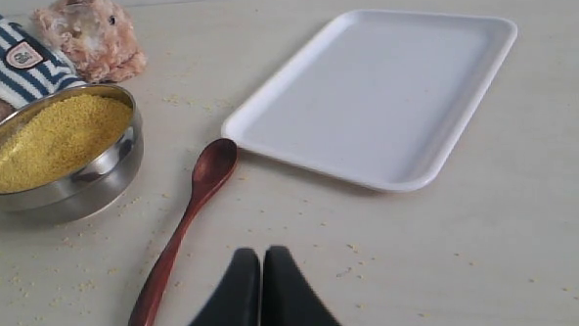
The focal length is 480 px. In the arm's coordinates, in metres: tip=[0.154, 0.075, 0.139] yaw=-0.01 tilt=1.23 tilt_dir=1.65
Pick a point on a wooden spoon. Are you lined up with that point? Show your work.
Wooden spoon: pixel (180, 232)
Where the gripper would land if lowered straight down: below the picture
Error right in the picture ≈ -0.098 m
Error up in the picture ≈ 0.159 m
Picture right, in the arm's axes = (cos(yaw), sin(yaw)) = (cos(-0.01), sin(-0.01)) = (1.000, -0.010)
Picture up, in the arm's axes = (-sin(yaw), cos(yaw)) = (0.010, 1.000)
Move = error right × picture right + error up × picture up = -0.098 × (1.000, -0.010) + 0.159 × (0.010, 1.000) = (-0.096, 0.160) m
Goal = tip + move = (0.154, 0.075) + (-0.096, 0.160) = (0.058, 0.235) m
Distance to move = √((-0.096)² + 0.160²) = 0.187 m
Lined up (within 0.02 m)? 0.187 ≥ 0.02, so no
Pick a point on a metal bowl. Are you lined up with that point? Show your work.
Metal bowl: pixel (101, 174)
Where the gripper would land if lowered straight down: below the picture
Error right in the picture ≈ -0.150 m
Error up in the picture ≈ 0.193 m
Picture right, in the arm's axes = (cos(yaw), sin(yaw)) = (cos(-0.01), sin(-0.01)) = (1.000, -0.010)
Picture up, in the arm's axes = (-sin(yaw), cos(yaw)) = (0.010, 1.000)
Move = error right × picture right + error up × picture up = -0.150 × (1.000, -0.010) + 0.193 × (0.010, 1.000) = (-0.148, 0.195) m
Goal = tip + move = (0.154, 0.075) + (-0.148, 0.195) = (0.006, 0.270) m
Distance to move = √((-0.148)² + 0.195²) = 0.245 m
Lined up (within 0.02 m)? 0.245 ≥ 0.02, so no
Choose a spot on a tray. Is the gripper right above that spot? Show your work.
Tray: pixel (383, 85)
Where the gripper would land if lowered straight down: below the picture
Error right in the picture ≈ 0.077 m
Error up in the picture ≈ 0.316 m
Picture right, in the arm's axes = (cos(yaw), sin(yaw)) = (cos(-0.01), sin(-0.01)) = (1.000, -0.010)
Picture up, in the arm's axes = (-sin(yaw), cos(yaw)) = (0.010, 1.000)
Move = error right × picture right + error up × picture up = 0.077 × (1.000, -0.010) + 0.316 × (0.010, 1.000) = (0.080, 0.315) m
Goal = tip + move = (0.154, 0.075) + (0.080, 0.315) = (0.234, 0.390) m
Distance to move = √(0.080² + 0.315²) = 0.325 m
Lined up (within 0.02 m)? 0.325 ≥ 0.02, so no
